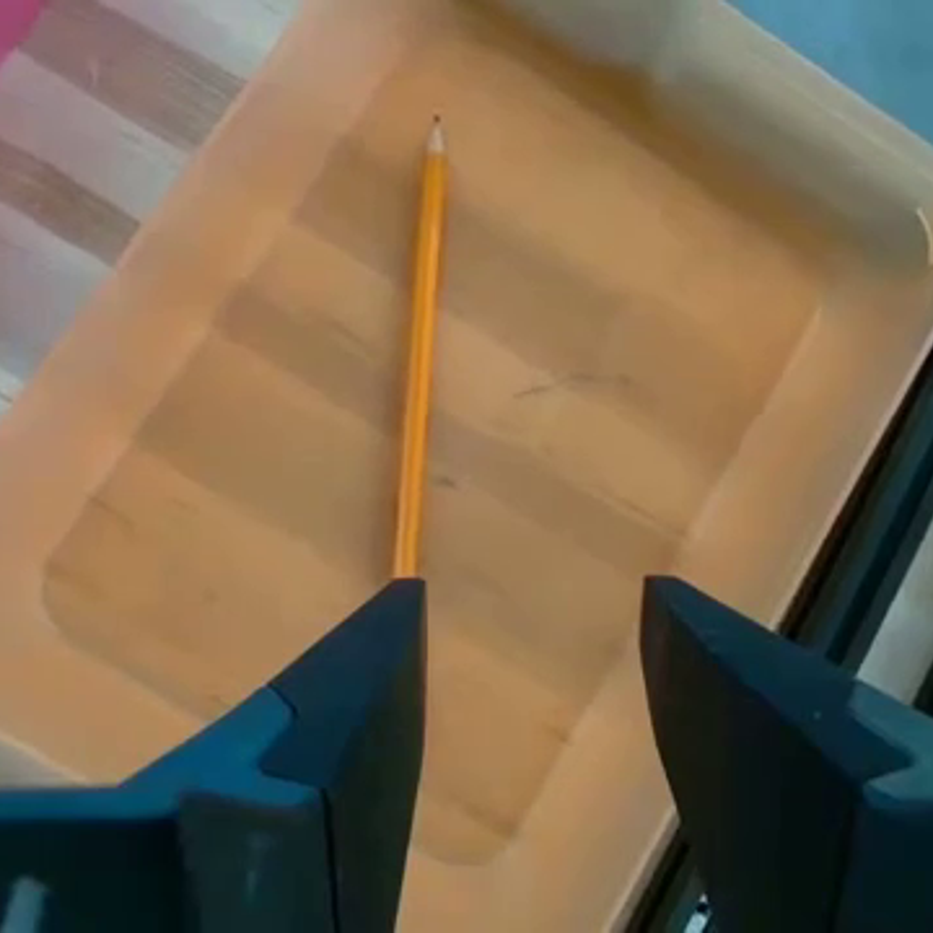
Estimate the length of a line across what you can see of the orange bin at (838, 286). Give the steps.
True size ≈ 20.3 cm
Edge pixels: (131, 249), (789, 601)
Size in pixels = √((789 - 131)² + (601 - 249)²) = 746 px
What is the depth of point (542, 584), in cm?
27.4
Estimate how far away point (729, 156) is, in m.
0.278
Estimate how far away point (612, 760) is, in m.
0.273
